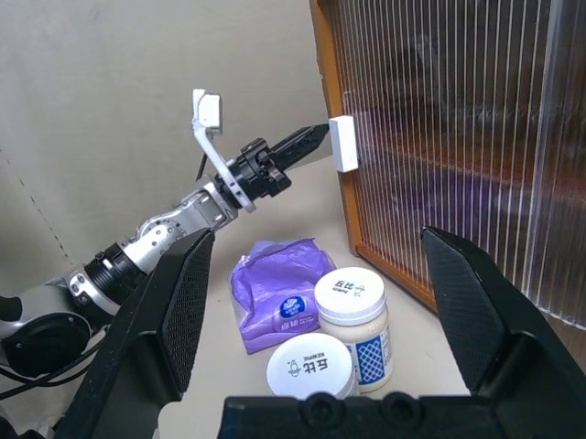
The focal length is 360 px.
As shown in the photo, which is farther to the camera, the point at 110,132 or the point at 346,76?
the point at 110,132

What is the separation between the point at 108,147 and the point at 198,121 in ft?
1.76

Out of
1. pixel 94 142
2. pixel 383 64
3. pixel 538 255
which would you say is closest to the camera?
pixel 538 255

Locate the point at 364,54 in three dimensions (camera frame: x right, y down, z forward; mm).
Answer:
(62, -133, 290)

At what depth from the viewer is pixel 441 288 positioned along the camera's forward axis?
0.315 ft

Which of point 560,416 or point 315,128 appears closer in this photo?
point 560,416

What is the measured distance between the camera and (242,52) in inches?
31.32

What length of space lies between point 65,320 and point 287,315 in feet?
0.63

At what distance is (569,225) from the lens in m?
0.19

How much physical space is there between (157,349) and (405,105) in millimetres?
255

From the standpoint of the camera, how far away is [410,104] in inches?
10.36

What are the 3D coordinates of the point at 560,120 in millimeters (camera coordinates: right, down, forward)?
(132, -48, 172)

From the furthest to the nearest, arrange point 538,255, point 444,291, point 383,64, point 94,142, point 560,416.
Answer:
1. point 94,142
2. point 383,64
3. point 538,255
4. point 444,291
5. point 560,416

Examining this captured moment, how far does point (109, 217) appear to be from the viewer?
32.87 inches

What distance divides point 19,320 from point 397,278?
33.8cm

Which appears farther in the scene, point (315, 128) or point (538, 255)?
point (315, 128)

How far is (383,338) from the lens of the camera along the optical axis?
0.26 meters

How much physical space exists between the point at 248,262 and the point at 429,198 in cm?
17.1

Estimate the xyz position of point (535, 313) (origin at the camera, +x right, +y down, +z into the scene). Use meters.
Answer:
(0.048, 0.019, 0.070)

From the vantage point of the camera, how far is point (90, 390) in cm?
6.0

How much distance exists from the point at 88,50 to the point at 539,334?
2.814 feet

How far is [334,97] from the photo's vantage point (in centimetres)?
34.2

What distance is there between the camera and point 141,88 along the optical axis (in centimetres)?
76.1
